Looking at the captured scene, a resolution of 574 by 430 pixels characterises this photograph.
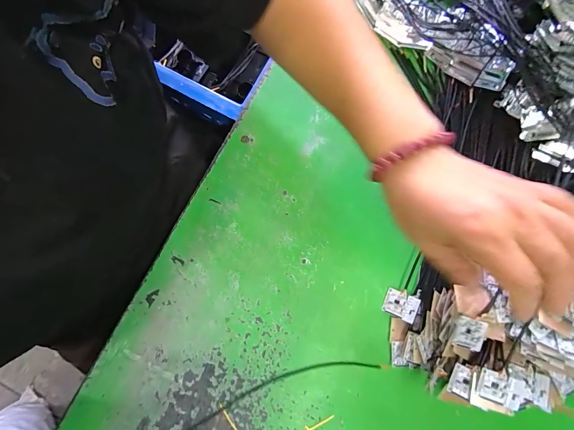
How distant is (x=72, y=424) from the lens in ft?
0.96

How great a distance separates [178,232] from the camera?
1.078 ft

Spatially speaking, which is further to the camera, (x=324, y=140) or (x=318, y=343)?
(x=324, y=140)

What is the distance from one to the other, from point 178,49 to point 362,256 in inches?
19.71

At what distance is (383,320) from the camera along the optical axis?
31.8 cm

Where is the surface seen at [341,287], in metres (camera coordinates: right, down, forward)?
(0.057, 0.077, 0.322)

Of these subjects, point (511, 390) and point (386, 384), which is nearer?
point (511, 390)

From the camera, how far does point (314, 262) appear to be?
326 millimetres

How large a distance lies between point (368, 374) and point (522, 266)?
0.637 ft

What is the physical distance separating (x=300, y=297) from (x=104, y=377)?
0.21 m

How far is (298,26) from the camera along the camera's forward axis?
23.8 cm

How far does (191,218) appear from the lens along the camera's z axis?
1.090 ft

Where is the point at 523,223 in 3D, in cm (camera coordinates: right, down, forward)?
(14.0, 0.5, 17.9)

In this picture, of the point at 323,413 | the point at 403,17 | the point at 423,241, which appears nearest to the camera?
the point at 423,241

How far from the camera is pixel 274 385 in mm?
306

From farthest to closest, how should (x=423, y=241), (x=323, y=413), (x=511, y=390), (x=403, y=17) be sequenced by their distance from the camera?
1. (x=403, y=17)
2. (x=323, y=413)
3. (x=511, y=390)
4. (x=423, y=241)

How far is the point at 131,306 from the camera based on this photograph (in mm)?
316

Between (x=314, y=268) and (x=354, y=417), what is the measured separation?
151 millimetres

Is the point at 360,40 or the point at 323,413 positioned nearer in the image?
the point at 360,40

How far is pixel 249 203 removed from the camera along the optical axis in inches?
13.27

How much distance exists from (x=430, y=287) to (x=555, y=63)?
235 mm

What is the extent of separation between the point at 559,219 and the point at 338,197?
7.32 inches

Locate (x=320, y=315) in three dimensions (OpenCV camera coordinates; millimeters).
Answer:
(35, 104, 316)
